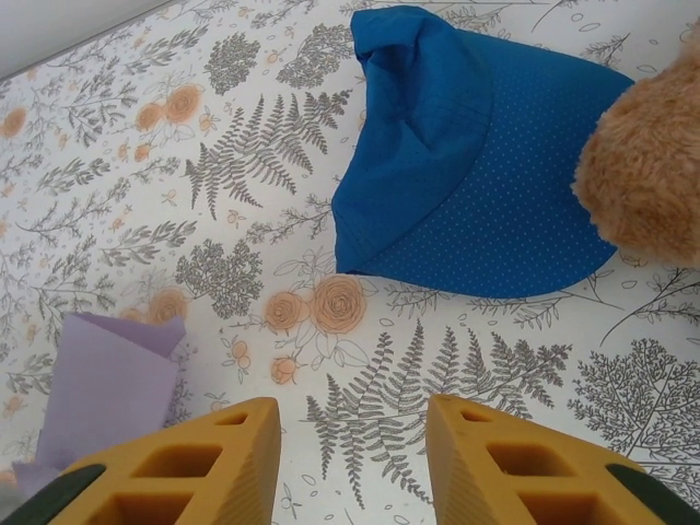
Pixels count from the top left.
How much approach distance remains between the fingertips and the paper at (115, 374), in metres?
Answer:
0.161 metres.
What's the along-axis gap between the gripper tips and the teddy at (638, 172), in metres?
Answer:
0.069 metres.
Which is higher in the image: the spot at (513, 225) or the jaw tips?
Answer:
The spot at (513, 225).
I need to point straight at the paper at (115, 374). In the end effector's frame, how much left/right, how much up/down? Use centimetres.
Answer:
16.3 centimetres left and 12.8 centimetres down.
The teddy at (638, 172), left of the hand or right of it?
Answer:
Right.
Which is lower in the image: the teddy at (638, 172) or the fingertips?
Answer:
The fingertips.
